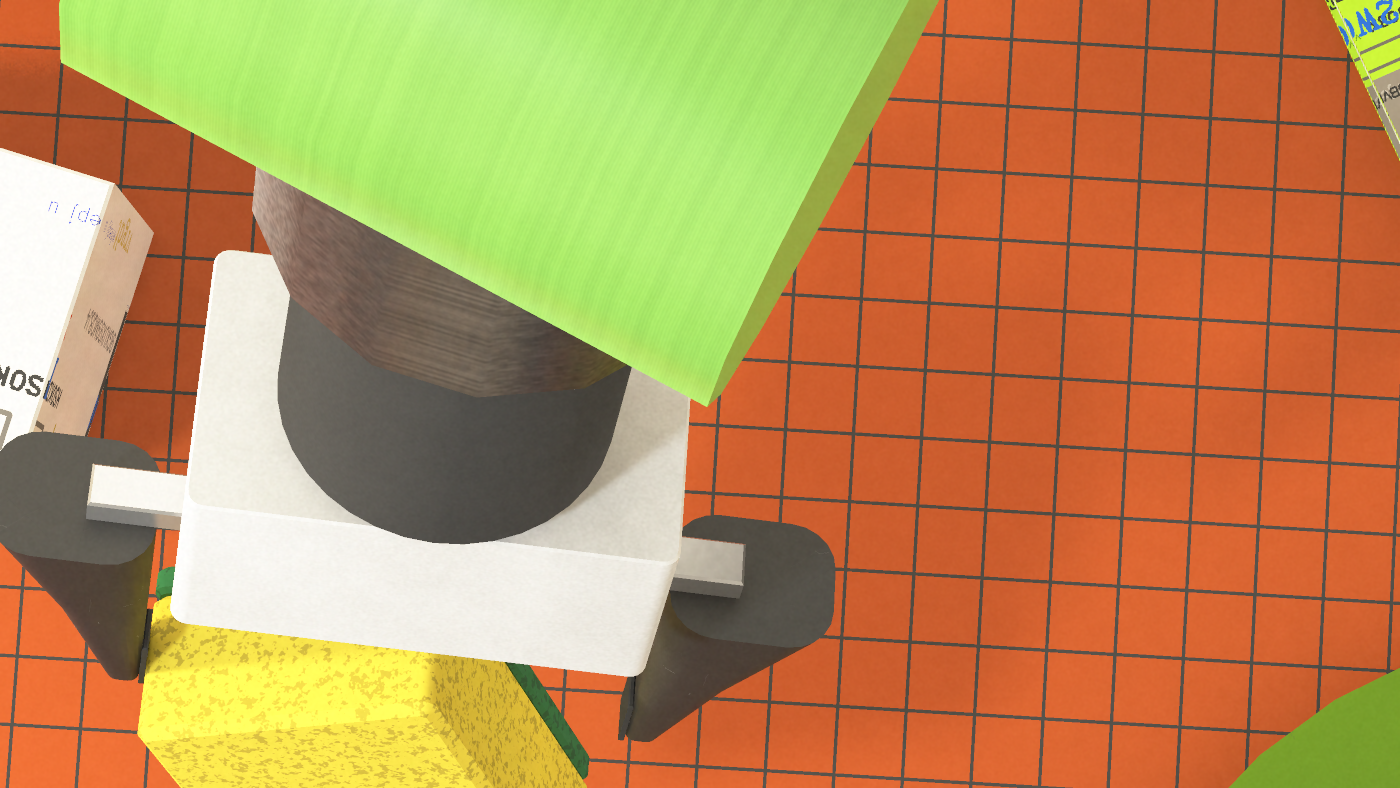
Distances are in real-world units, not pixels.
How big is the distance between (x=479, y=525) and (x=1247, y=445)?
33.4 centimetres

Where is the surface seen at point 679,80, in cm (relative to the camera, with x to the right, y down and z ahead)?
(-0.3, -4.4, 67.4)

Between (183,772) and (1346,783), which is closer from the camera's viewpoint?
(183,772)

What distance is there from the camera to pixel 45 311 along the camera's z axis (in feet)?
3.379

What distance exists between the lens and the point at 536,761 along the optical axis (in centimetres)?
95.6

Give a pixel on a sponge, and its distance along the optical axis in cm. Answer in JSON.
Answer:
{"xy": [343, 714], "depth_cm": 90.4}

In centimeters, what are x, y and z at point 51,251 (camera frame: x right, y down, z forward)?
(-14.0, -3.1, 103.1)

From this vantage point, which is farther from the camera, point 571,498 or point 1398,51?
point 1398,51

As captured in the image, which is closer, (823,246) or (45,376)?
(45,376)

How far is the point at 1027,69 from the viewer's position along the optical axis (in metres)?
1.117

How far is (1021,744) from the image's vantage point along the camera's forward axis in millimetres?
1101

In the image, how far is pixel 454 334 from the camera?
74.9cm

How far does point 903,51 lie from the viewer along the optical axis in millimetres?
738

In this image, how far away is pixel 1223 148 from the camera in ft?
3.660

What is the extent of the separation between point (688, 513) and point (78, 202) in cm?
16.6

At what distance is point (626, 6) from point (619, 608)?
19.6 centimetres

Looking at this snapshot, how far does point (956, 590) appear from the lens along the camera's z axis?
1.104 m

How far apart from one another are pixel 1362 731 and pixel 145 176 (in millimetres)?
309
